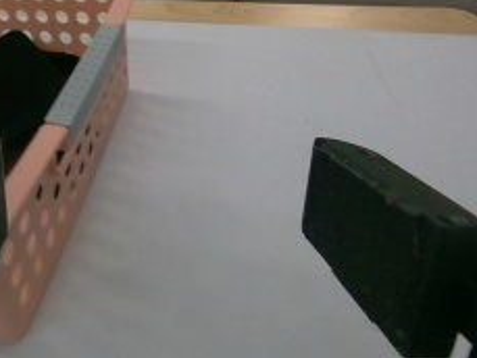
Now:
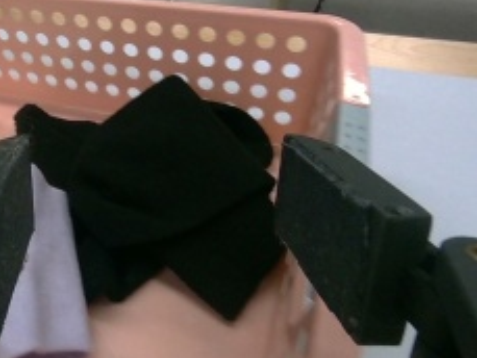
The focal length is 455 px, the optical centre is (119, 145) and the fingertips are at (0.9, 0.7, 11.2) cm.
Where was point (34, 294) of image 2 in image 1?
out of view
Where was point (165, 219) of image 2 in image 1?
out of view
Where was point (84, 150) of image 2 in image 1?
out of view
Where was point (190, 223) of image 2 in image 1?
[14, 133]
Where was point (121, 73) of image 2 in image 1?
out of view
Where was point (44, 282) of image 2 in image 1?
out of view
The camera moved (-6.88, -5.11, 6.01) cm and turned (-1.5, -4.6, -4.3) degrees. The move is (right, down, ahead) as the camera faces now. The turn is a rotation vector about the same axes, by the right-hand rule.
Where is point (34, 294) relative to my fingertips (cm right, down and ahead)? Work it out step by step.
In image 1: out of view, so can't triangulate
Estimated depth ≈ 17.7 cm
Right of the camera = (x − centre x) × depth / focal length = (34 − 119) × 17.7 / 455 = -3.3 cm
Down from the camera = (y − centre y) × depth / focal length = (294 − 145) × 17.7 / 455 = 5.8 cm
From the fingertips = (right, down, depth) − fingertips = (-3.3, 5.8, 17.7) − (0.9, 0.7, 11.2) = (-4.2, 5.1, 6.5) cm
Would the fingertips close on that exact spot? no
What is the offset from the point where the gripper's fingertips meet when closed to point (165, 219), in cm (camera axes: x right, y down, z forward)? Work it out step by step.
In image 1: out of view, so can't triangulate
Estimated depth ≈ 20.8 cm
Right of the camera = (x − centre x) × depth / focal length = (165 − 119) × 20.8 / 455 = 2.1 cm
Down from the camera = (y − centre y) × depth / focal length = (219 − 145) × 20.8 / 455 = 3.4 cm
From the fingertips = (right, down, depth) − fingertips = (2.1, 3.4, 20.8) − (0.9, 0.7, 11.2) = (1.2, 2.7, 9.6) cm
Would the fingertips close on that exact spot? no
